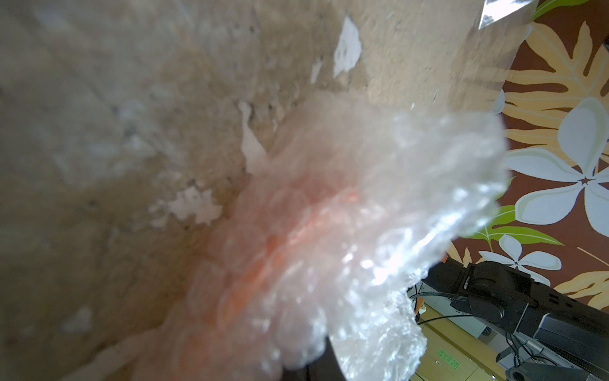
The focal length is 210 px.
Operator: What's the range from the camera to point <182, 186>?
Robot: 4.8 centimetres
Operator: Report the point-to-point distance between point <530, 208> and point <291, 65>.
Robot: 71.6 centimetres
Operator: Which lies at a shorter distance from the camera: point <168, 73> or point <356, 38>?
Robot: Point <168, 73>
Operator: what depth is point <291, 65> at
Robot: 5.6 centimetres
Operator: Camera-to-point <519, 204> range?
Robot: 52.1 centimetres
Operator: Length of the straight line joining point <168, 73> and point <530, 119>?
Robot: 68.6 centimetres
